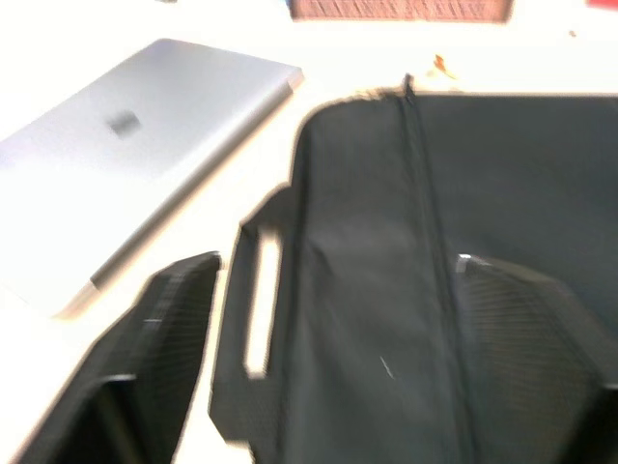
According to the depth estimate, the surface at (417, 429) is 17.8 cm from the camera.
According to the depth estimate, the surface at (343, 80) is 38.5 cm from the camera.
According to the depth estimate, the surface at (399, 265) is 23.4 cm from the camera.
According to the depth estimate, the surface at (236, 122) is 33.6 cm from the camera.
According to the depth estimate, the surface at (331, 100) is 36.5 cm from the camera.
